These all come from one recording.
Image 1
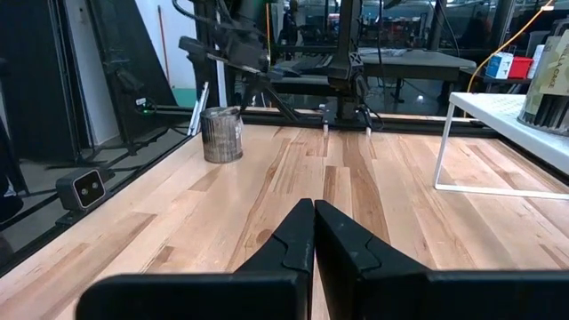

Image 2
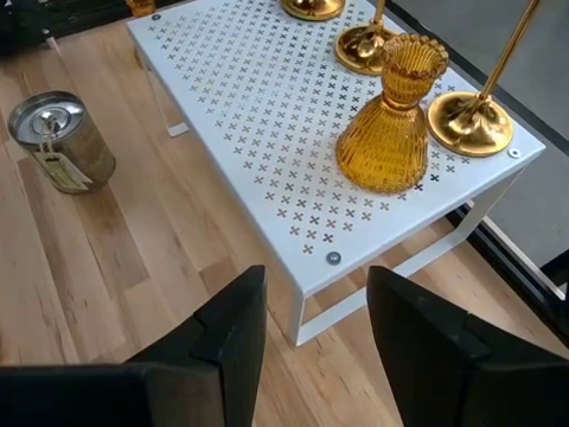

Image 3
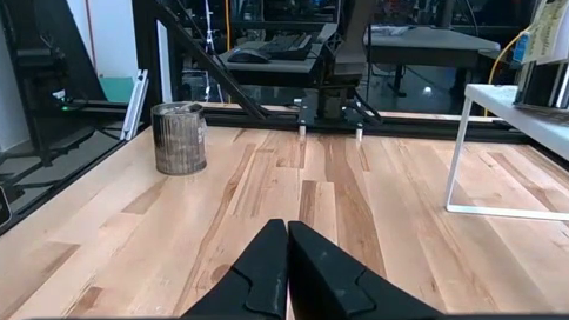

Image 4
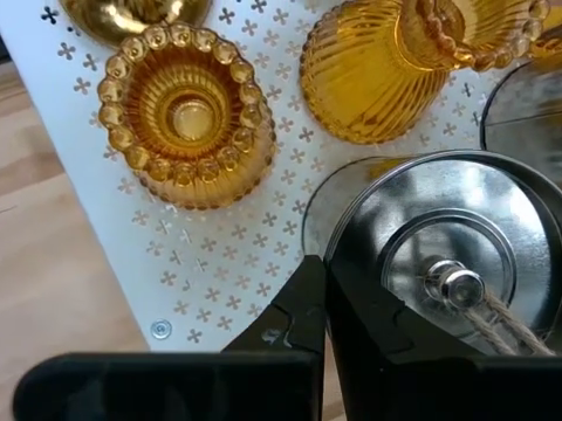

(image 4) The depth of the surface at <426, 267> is 10.9 cm.
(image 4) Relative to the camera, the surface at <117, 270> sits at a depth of 18.0 cm.
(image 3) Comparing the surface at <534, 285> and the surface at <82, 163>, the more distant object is the surface at <82, 163>.
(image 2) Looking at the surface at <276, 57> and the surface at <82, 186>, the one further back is the surface at <82, 186>.
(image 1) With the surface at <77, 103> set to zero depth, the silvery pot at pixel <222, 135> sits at -197.5 cm.
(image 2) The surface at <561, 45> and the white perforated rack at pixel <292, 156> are 234.2 cm apart.
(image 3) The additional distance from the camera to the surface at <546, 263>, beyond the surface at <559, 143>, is 12.3 cm.
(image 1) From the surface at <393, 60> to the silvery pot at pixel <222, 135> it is 76.5 cm.
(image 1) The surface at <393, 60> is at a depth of 103.4 cm.
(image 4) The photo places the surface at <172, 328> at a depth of 18.7 cm.
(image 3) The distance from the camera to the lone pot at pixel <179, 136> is 53.3 cm.
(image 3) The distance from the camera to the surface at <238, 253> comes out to 38.5 cm.
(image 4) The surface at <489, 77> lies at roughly 19.4 cm from the camera.
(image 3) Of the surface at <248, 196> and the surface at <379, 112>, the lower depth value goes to the surface at <248, 196>.
